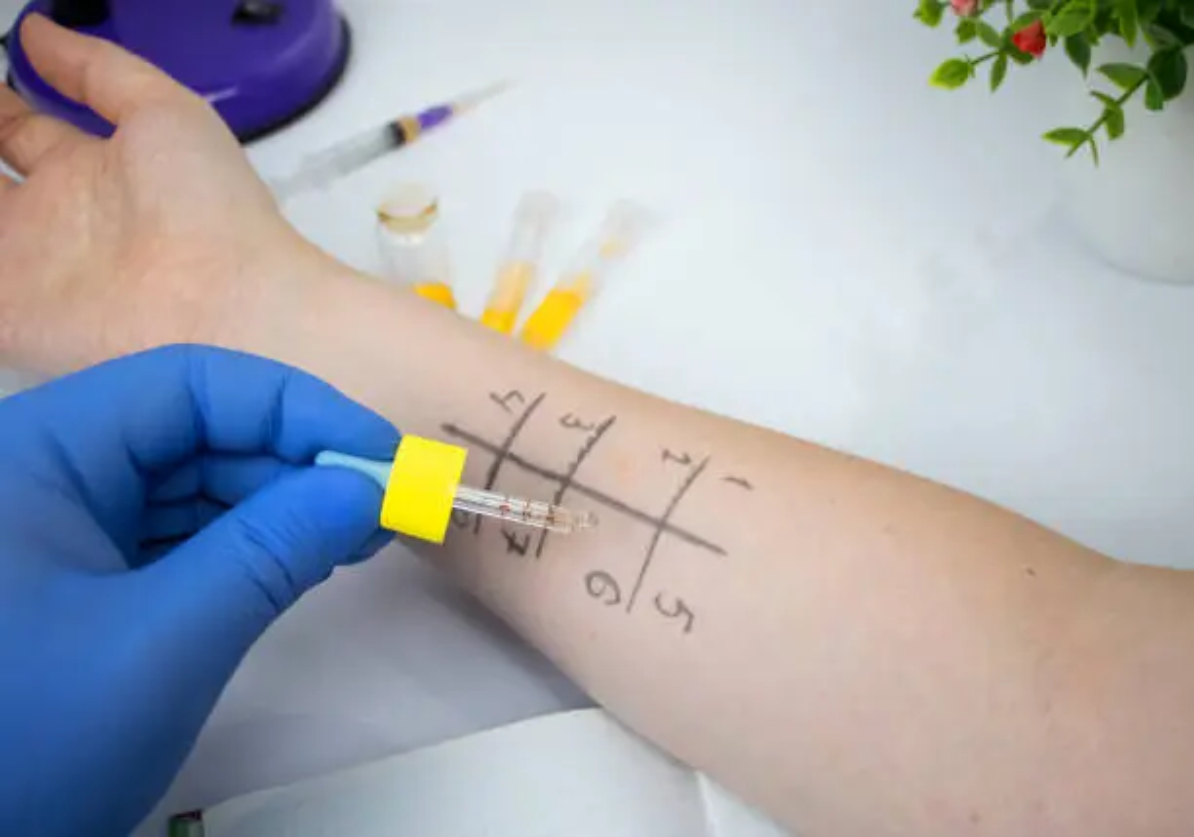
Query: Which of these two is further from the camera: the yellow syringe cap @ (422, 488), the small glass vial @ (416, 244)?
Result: the small glass vial
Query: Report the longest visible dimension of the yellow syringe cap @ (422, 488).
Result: around 0.022m
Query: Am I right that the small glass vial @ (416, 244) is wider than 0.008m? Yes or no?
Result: yes
